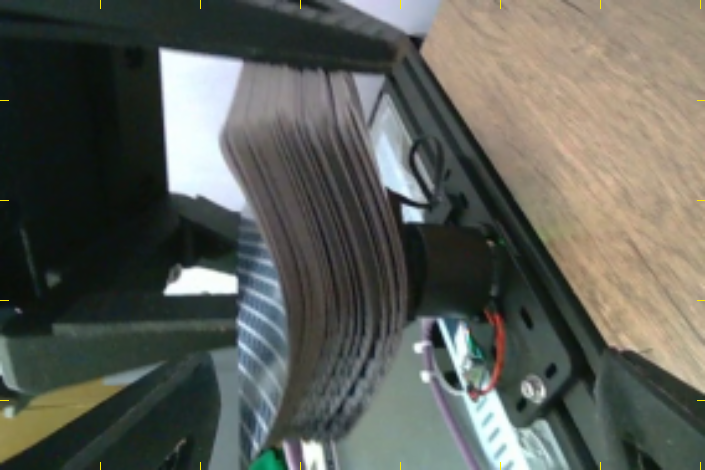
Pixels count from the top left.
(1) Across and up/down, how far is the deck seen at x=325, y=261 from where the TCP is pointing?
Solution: Left 11 millimetres / up 35 millimetres.
